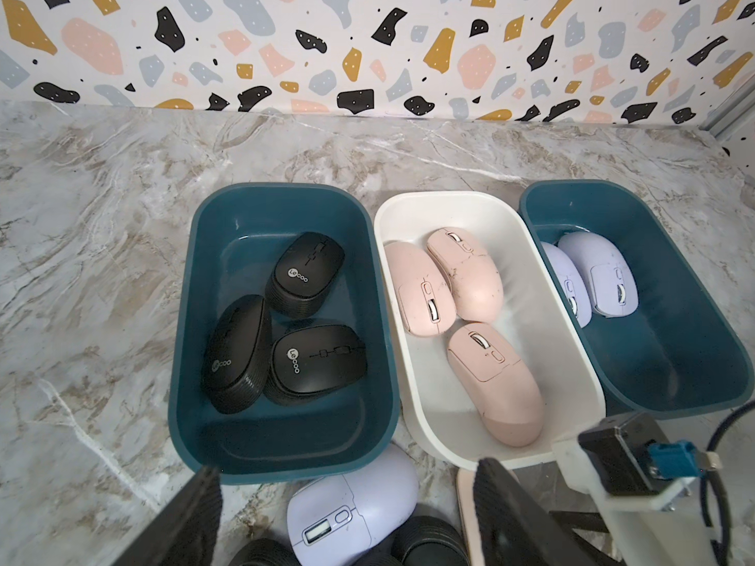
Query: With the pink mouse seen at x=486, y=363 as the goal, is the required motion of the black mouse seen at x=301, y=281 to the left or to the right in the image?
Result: right
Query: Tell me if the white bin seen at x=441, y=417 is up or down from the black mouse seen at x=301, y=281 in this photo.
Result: down
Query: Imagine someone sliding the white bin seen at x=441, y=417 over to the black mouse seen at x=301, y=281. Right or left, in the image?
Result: left
